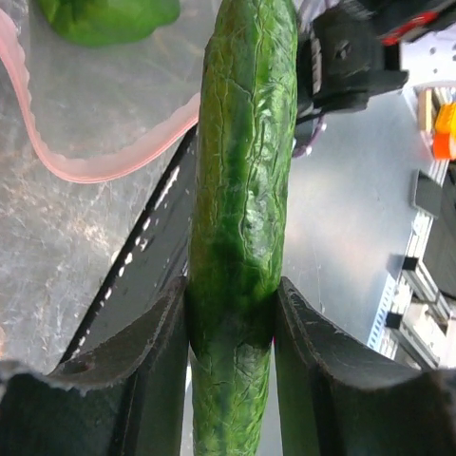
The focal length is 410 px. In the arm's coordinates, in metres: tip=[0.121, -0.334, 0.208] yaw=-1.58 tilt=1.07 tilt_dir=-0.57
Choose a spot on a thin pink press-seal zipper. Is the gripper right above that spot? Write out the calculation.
Thin pink press-seal zipper: at (94, 170)
Where the gripper would land: (36, 247)
Offset right in the picture ≈ 0.044 m
Offset up in the picture ≈ 0.056 m
Picture right, in the arm's axes = (cos(yaw), sin(yaw)) = (cos(-1.58), sin(-1.58)) = (-0.009, -1.000)
Picture up, in the arm's axes = (-sin(yaw), cos(yaw)) = (1.000, -0.009)
Move = offset right · picture right + offset up · picture up = 0.044 · (-0.009, -1.000) + 0.056 · (1.000, -0.009) = (0.056, -0.045) m
Target = tip + move = (0.121, -0.334) + (0.056, -0.045) = (0.177, -0.379) m
Length of the move = √(0.056² + (-0.045)²) = 0.072 m
Lined up (within 0.02 m)? 0.072 ≥ 0.02, so no
